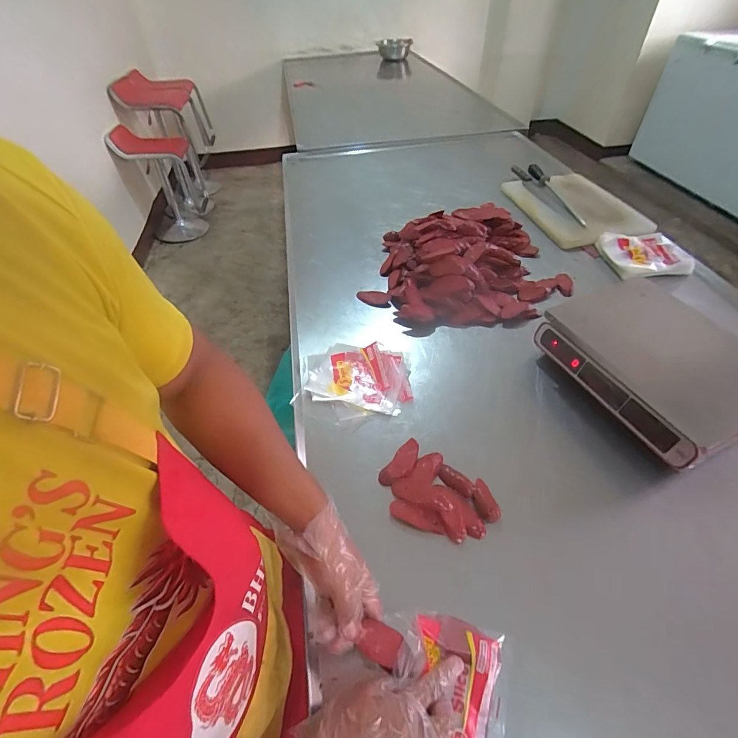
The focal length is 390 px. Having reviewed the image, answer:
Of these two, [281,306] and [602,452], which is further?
[281,306]

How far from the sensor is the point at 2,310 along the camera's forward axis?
0.652 feet

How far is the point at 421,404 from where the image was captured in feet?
2.530

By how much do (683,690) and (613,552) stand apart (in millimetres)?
169

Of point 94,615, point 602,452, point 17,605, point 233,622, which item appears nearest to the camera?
point 17,605

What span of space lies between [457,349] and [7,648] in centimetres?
80.3

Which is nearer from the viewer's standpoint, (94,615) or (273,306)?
(94,615)

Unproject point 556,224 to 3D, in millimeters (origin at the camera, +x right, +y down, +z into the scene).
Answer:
(569, -440, 1185)

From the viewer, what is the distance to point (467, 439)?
73.8cm

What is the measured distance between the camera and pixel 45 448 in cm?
20.3

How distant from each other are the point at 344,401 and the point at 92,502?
1.839 feet

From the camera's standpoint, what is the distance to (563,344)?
0.779 metres

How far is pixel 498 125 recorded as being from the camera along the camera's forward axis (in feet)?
5.559

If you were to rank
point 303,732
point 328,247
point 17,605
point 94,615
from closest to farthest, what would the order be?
point 17,605 < point 94,615 < point 303,732 < point 328,247

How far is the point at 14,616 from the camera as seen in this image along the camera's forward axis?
187 millimetres

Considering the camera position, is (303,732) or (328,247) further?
(328,247)

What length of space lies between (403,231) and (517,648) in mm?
997

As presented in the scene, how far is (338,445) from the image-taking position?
0.717 metres

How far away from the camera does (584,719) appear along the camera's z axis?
1.604 ft

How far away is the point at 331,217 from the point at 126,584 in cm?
133.6

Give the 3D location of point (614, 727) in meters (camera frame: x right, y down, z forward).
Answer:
(0.301, 0.440, 0.478)

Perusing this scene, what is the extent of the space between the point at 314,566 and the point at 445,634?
0.653 feet

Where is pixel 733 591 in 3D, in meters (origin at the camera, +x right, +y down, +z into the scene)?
(0.499, 0.305, 0.535)
